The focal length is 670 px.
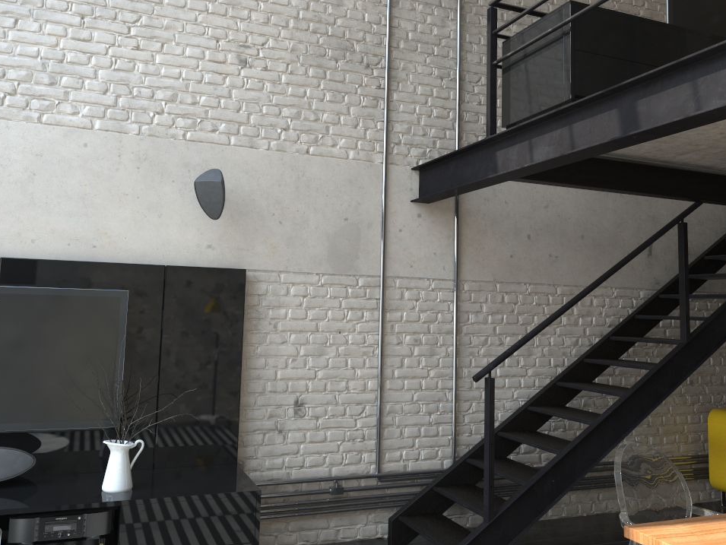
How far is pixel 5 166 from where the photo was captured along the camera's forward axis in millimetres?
3757

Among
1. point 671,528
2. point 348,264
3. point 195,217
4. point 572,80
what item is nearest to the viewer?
point 671,528

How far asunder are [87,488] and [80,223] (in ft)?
4.79

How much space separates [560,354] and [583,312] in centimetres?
39

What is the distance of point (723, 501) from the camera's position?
552 centimetres

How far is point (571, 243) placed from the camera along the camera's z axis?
17.2ft

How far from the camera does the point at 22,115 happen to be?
3.80m

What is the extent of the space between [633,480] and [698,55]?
5.78ft

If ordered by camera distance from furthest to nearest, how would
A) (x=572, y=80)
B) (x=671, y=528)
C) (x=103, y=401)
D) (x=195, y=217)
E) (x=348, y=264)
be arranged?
(x=348, y=264) → (x=195, y=217) → (x=103, y=401) → (x=572, y=80) → (x=671, y=528)

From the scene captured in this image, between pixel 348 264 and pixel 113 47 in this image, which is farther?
pixel 348 264

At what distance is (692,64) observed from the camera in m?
2.60

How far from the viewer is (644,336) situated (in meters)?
5.49

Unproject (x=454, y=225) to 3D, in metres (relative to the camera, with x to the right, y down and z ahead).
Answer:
(0.66, -0.34, 4.82)

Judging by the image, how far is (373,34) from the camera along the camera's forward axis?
184 inches

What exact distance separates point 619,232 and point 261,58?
10.3ft

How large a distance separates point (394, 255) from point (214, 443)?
1.69 m

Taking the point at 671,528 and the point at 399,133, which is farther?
the point at 399,133

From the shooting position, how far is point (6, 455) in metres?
3.42

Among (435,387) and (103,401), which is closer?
(103,401)

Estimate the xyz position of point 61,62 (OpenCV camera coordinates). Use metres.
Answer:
(-1.78, -1.24, 3.90)

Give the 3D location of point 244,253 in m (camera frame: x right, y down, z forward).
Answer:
(-0.75, -0.12, 4.26)

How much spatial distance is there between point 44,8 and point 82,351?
2.01m

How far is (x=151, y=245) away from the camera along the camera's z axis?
4043 mm
